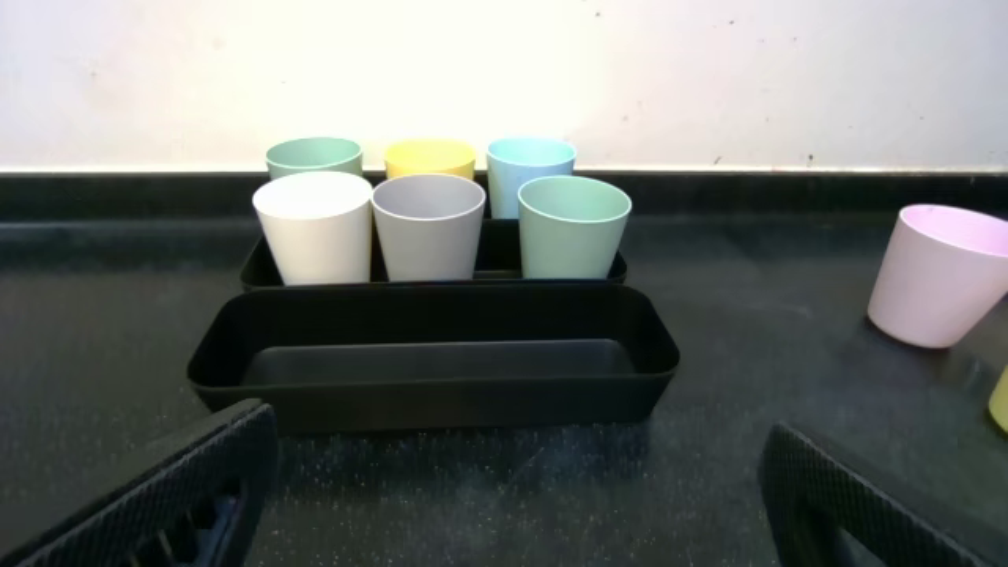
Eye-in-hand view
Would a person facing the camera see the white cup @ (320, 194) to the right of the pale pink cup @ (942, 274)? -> Yes.
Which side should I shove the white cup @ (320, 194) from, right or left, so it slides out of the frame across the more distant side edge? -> Left.
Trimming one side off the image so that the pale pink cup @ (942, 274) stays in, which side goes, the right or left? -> Left.
